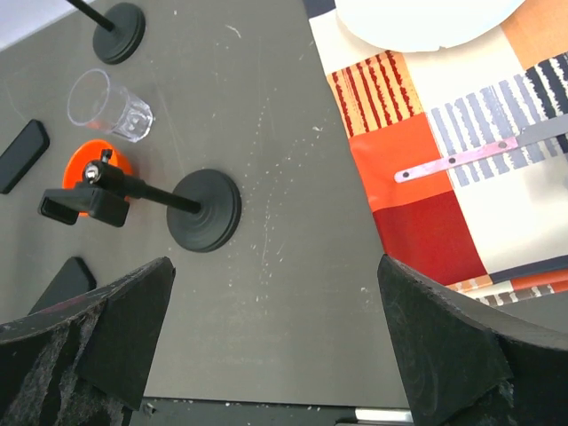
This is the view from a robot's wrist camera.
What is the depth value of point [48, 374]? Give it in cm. Around 6.9 cm
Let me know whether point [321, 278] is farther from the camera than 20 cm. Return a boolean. True
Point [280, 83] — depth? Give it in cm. Around 46.0 cm
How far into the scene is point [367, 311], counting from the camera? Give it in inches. Around 14.3 in
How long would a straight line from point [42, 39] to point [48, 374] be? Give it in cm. Around 89.6 cm
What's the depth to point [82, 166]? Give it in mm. Around 524 mm
